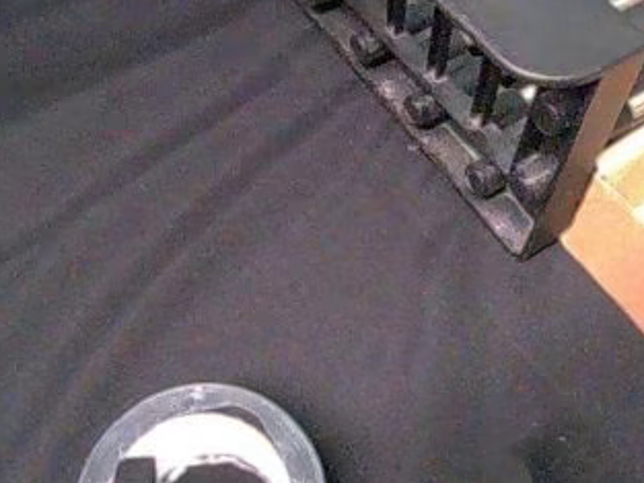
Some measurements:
The depth of the spot at column 83, row 227 is 10.0 in.
The real-world distance between the spot at column 245, row 99 and the spot at column 1, row 54 is approximately 3.8 in.
Comparing the spot at column 262, row 356 with the spot at column 1, row 54, the nearer to the camera is the spot at column 262, row 356.
The spot at column 245, row 99 is farther from the camera than the spot at column 247, row 436 by 2.8 in.
